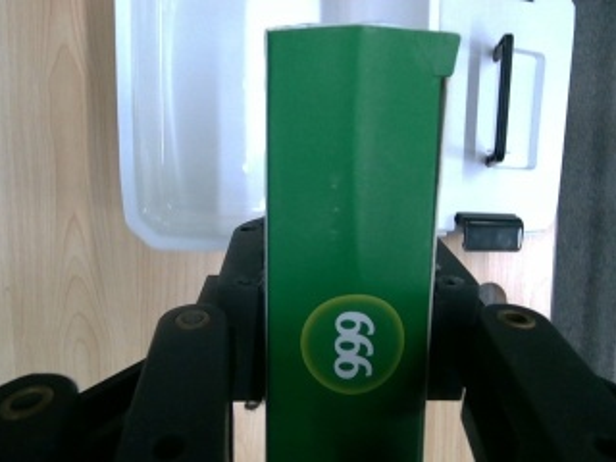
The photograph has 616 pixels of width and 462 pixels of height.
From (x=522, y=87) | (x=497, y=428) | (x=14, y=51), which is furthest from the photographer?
(x=522, y=87)

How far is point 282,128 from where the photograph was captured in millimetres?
70

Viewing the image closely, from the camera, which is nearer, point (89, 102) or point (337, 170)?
point (337, 170)

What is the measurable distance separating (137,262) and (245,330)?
0.924 feet

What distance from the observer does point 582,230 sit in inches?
48.84

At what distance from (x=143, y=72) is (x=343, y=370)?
31.1 cm

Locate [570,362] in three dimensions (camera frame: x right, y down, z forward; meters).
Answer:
(0.039, 0.020, 0.064)

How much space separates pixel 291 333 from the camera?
74mm

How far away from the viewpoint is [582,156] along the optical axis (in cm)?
121.6

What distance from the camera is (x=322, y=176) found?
70 millimetres

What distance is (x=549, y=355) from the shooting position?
0.07 m

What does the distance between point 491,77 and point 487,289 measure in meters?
0.21

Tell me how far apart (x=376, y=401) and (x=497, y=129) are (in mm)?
331

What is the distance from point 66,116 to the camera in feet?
1.01

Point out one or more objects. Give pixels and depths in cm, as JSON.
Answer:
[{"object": "white plastic bin", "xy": [187, 126], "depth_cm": 33.0}, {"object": "green carton", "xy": [353, 241], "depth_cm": 7.2}, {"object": "white lid", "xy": [505, 106], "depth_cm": 34.5}]

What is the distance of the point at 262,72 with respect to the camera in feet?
1.12

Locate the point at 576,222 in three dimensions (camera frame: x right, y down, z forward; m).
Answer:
(0.779, -0.025, 1.232)

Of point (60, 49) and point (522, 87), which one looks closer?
point (60, 49)
